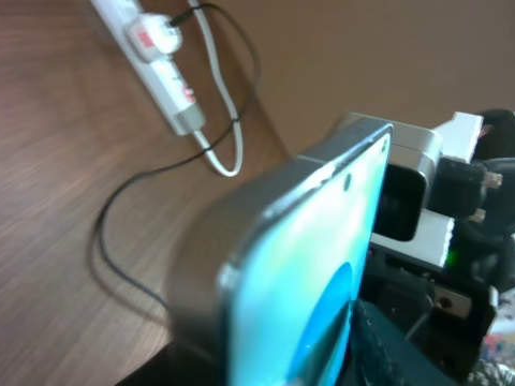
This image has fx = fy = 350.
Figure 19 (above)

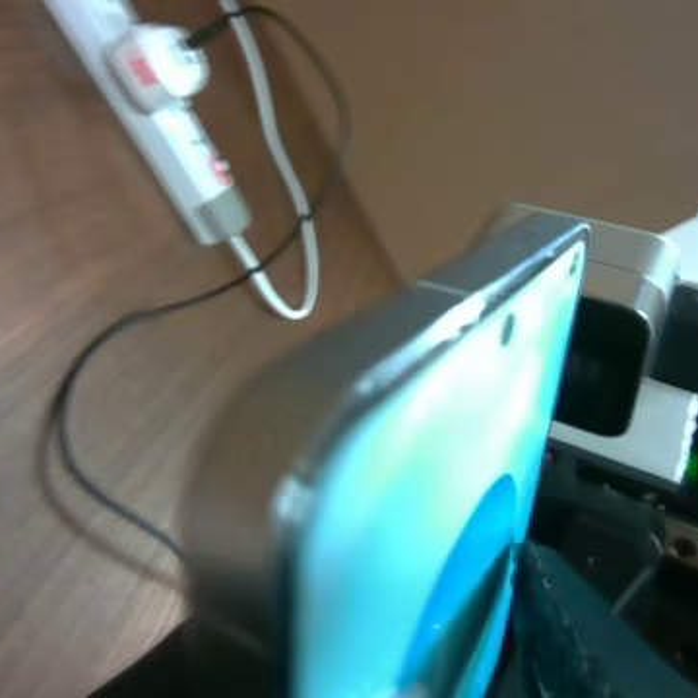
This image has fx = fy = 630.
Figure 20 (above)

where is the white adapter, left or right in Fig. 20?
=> Left
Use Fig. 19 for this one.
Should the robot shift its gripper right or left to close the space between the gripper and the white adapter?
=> Left
